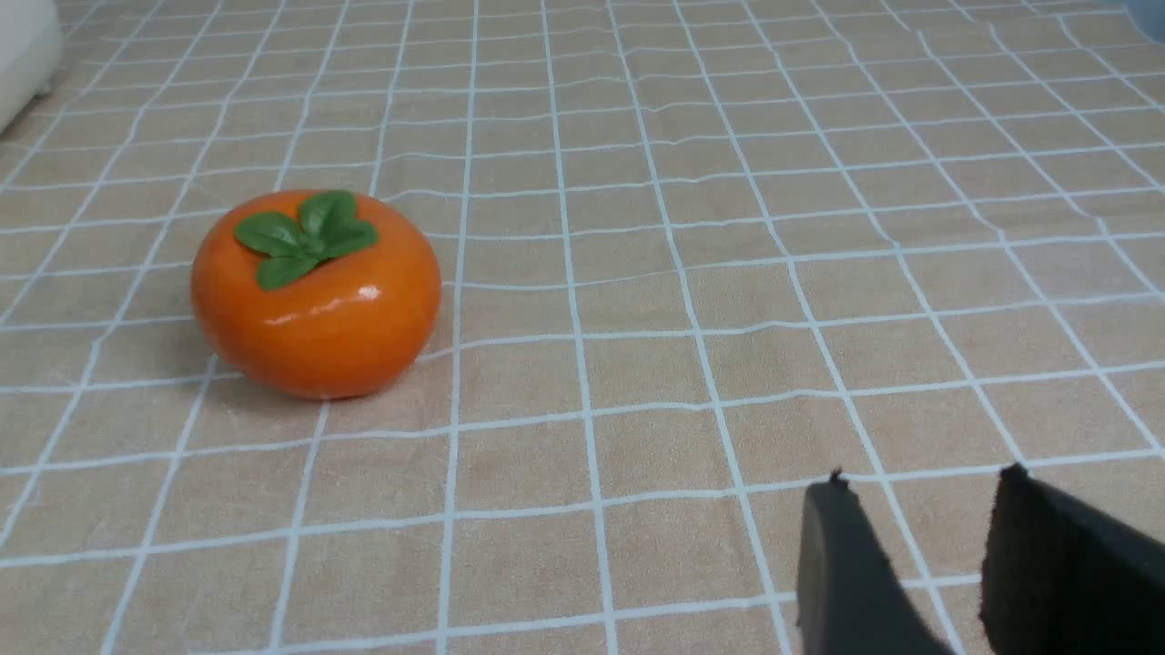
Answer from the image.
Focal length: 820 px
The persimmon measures 86 millimeters across.
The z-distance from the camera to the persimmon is 279 millimeters.
